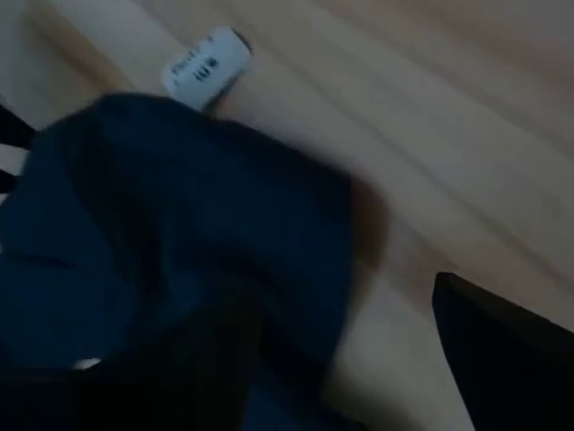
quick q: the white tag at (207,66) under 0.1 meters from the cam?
No

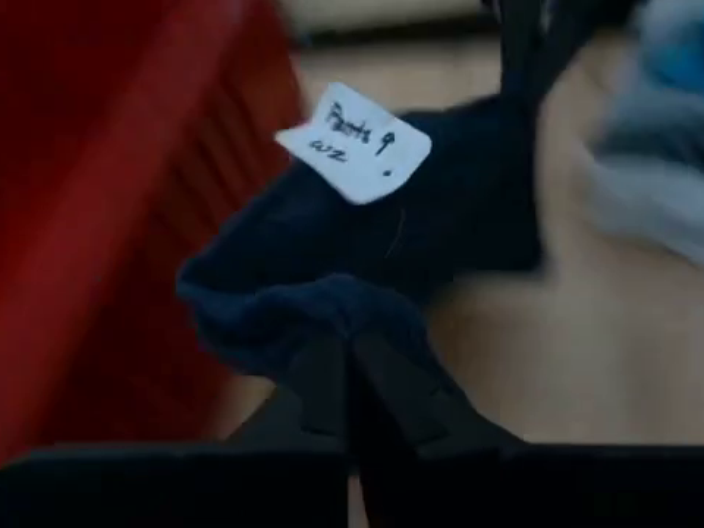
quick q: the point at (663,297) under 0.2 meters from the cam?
No

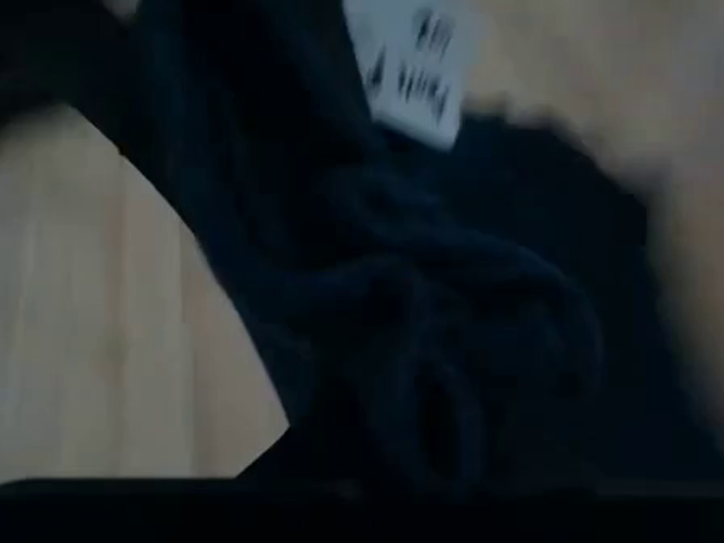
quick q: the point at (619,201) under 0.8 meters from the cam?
Yes

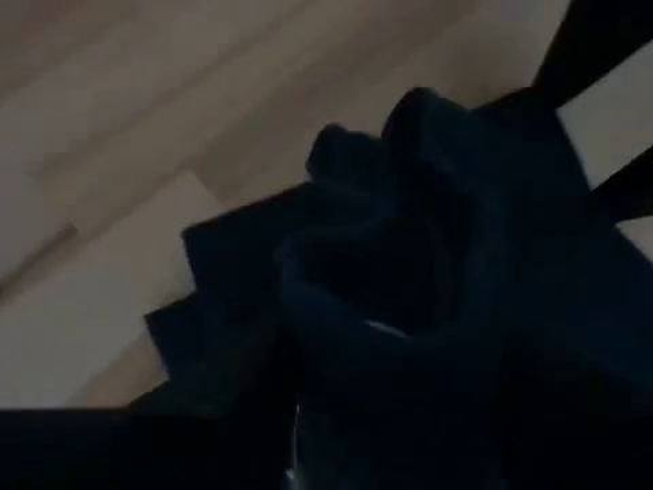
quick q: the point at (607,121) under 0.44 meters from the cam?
Yes

